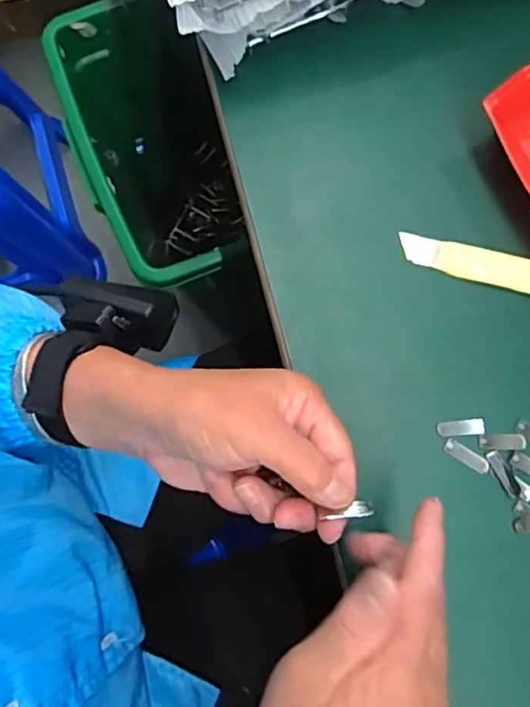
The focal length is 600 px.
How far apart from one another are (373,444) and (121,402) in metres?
0.15

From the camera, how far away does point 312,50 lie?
0.40 m

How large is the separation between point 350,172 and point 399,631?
0.878 feet

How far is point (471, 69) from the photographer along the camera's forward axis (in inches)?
15.07

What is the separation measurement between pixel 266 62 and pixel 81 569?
33.5 centimetres

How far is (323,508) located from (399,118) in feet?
0.85

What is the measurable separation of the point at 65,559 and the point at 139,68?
0.62 meters

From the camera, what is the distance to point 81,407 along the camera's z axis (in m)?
0.33

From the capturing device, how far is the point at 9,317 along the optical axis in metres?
0.35

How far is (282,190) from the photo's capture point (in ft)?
1.26

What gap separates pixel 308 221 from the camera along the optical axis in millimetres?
383

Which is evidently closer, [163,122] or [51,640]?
[51,640]

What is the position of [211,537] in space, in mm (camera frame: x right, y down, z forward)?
(-53, 184, 624)

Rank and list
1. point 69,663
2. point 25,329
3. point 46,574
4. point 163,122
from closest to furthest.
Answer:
1. point 69,663
2. point 46,574
3. point 25,329
4. point 163,122

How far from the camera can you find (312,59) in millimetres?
396

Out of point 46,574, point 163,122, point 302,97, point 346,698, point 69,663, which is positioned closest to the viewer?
point 346,698

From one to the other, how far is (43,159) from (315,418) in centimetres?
97.8

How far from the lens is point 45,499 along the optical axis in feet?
1.18

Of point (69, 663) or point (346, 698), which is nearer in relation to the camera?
point (346, 698)

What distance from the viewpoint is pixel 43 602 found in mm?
300

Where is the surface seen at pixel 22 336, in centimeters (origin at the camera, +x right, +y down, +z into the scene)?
(-13.7, -1.0, 34.8)

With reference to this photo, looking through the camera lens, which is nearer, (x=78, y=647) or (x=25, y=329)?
(x=78, y=647)

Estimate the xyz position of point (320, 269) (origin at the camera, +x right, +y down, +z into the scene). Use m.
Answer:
(0.036, -0.054, 0.380)
